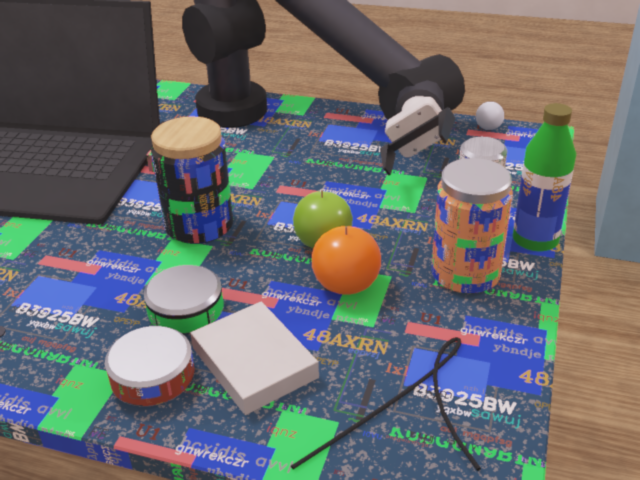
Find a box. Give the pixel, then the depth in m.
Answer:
(254, 357), 0.774 m

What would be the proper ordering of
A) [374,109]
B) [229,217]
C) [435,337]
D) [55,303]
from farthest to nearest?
[374,109], [229,217], [55,303], [435,337]

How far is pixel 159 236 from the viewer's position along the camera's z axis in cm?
98.7

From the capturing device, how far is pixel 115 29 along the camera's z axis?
43.83 inches

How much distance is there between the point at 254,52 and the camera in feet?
11.092

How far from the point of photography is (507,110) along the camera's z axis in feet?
9.456

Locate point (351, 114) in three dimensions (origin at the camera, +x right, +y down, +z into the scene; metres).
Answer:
(0.051, -0.203, 1.248)

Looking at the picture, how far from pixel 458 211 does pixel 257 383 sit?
276 millimetres

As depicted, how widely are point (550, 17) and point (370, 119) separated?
273.5 centimetres

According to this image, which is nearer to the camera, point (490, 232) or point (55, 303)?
point (490, 232)

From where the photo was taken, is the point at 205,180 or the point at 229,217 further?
the point at 229,217

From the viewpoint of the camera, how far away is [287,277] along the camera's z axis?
0.914 metres

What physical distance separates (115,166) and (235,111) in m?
0.209

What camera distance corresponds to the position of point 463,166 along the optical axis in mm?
843

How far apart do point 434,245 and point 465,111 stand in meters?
2.103

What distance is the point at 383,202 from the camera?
1.039 metres

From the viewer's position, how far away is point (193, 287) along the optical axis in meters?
0.848

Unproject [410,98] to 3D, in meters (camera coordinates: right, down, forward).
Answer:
(0.125, -0.196, 1.071)
